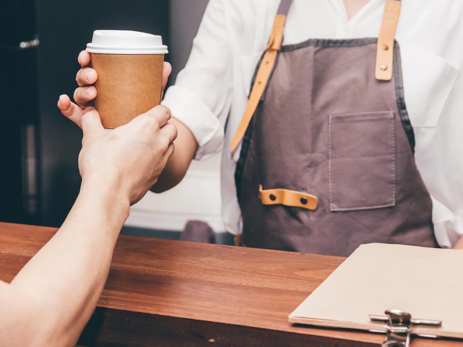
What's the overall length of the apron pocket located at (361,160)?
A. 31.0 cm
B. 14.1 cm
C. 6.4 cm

B

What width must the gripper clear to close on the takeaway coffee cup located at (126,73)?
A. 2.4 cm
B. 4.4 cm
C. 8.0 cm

C

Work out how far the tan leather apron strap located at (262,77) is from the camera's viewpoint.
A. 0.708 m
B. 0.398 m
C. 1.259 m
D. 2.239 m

C

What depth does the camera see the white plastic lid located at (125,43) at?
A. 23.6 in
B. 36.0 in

B

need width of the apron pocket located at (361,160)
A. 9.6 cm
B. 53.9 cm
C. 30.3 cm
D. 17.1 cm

A

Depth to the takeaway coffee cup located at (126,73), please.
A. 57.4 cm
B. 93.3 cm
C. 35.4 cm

B

